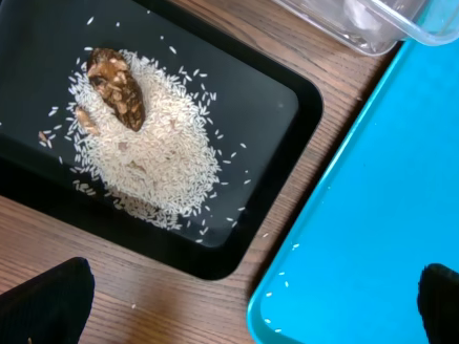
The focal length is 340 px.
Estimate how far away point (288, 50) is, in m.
0.29
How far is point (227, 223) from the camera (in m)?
0.32
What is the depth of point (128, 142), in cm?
28.4
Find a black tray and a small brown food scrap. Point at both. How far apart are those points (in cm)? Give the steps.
Black tray: at (9, 36), depth ≈ 26.3 cm
Small brown food scrap: at (110, 77), depth ≈ 26.0 cm
Difference in the image plane ≈ 8.7 cm
Depth difference = 26.3 - 26.0 = 0.3 cm
Distance = √(difference in the image plane² + depth difference²) = √(8.7² + 0.3²) = 8.7 cm
